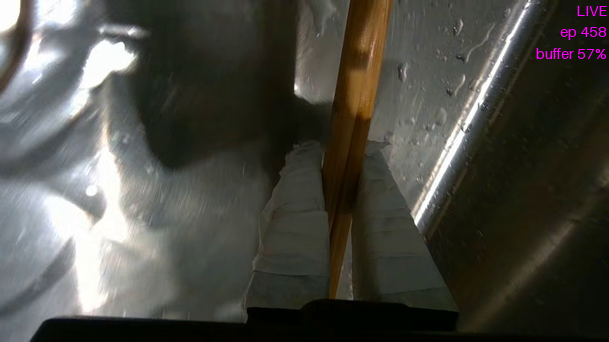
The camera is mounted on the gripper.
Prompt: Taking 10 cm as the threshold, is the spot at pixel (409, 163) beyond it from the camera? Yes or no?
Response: Yes.

